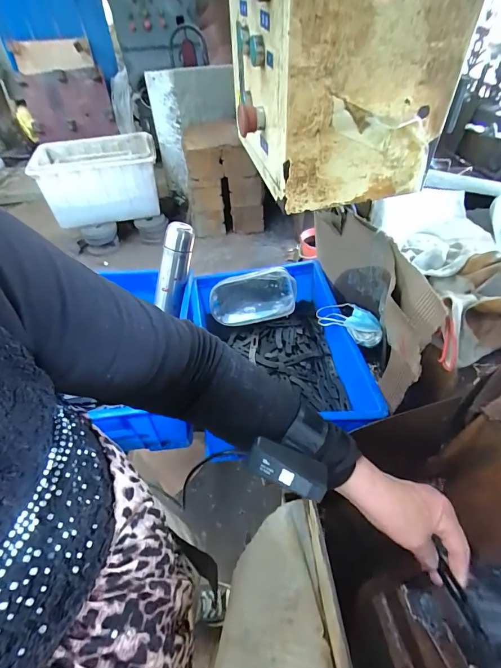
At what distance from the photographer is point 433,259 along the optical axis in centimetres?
51.5

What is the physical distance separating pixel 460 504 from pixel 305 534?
21.5 cm

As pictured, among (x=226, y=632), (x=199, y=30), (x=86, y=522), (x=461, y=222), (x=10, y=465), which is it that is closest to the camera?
(x=10, y=465)

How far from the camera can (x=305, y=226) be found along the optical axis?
1.87 meters

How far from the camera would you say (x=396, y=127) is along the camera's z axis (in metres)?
0.41

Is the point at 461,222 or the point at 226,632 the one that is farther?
the point at 461,222

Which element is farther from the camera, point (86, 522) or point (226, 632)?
point (226, 632)

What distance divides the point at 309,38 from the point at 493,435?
0.47 m

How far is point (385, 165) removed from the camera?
44.9 cm

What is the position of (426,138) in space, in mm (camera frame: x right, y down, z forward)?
(215, -239, 428)

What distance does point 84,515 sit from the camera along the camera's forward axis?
0.18 m

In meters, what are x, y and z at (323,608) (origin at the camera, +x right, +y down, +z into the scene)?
(0.087, 0.326, 0.416)

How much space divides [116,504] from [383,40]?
1.525 ft

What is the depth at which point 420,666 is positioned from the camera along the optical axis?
31.7 centimetres

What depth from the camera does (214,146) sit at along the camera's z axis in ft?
5.95

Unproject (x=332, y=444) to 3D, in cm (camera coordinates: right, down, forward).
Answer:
(7.9, 10.6, 33.6)

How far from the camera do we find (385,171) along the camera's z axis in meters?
0.46

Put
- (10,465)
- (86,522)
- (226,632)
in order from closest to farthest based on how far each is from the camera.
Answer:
(10,465), (86,522), (226,632)

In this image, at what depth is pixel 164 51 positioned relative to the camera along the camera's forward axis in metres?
2.28

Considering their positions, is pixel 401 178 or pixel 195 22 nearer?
pixel 401 178

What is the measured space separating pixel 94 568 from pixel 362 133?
463mm

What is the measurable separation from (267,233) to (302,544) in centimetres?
180.4

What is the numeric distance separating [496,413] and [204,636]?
3.203ft
